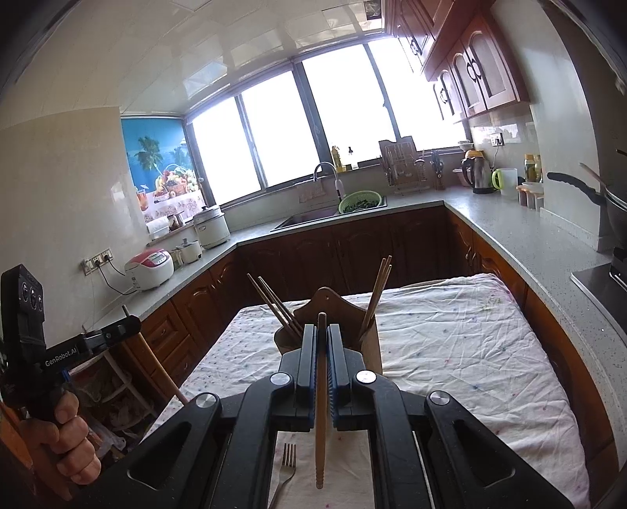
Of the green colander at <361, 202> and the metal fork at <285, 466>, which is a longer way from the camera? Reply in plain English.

The green colander is further away.

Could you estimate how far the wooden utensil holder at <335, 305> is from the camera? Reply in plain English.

The wooden utensil holder at <335, 305> sits about 36 cm away.

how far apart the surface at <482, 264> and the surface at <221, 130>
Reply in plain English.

Just about 252 cm.

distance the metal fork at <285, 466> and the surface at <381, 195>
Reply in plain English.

Estimated: 176 cm.

